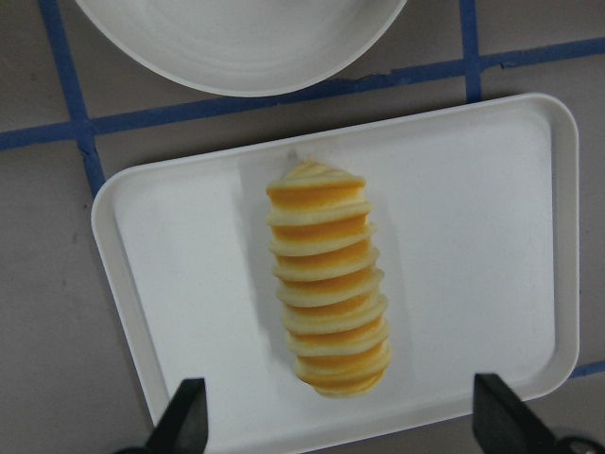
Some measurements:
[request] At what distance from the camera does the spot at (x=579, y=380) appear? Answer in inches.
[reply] It's 13.5 in away.
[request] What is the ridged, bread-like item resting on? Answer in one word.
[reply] Tray
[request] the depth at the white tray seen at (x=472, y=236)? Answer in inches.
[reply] The depth is 11.8 in.
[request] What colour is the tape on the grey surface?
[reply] Blue
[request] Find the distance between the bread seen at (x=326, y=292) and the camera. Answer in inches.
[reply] It's 10.0 in away.
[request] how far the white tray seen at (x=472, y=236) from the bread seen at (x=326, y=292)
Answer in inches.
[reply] 4.5 in or so.
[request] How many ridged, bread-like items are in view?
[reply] Just one
